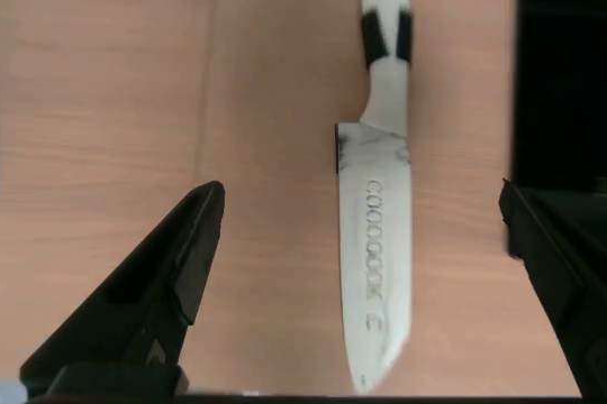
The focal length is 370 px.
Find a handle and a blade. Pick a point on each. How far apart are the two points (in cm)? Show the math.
Handle: pixel (392, 77), depth: about 24.0 cm
Blade: pixel (373, 158), depth: about 23.4 cm
Gap across the image: about 5.5 cm
Depth gap = 24.0 - 23.4 = 0.6 cm
Straight-line distance = sqrt(gap across the image^2 + depth gap^2) = sqrt(5.5^2 + 0.6^2) = 5.5 cm
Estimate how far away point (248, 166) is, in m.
0.24
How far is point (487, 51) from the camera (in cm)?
25.7
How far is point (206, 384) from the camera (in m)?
0.23
